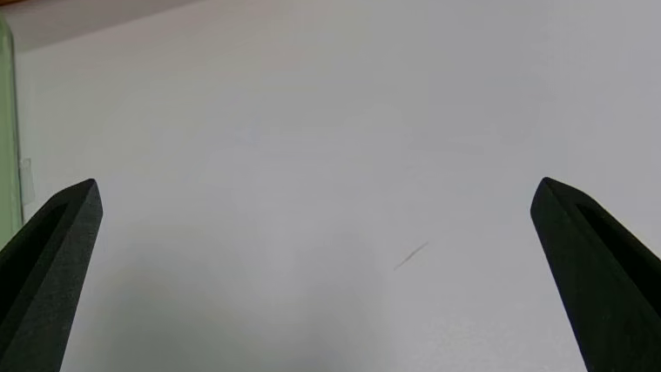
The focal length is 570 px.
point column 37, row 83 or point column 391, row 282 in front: Point column 391, row 282
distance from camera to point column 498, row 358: 26 cm
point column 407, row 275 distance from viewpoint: 28 cm
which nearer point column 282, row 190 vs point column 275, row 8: Point column 282, row 190
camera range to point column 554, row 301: 28 cm
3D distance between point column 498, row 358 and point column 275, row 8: 24 cm
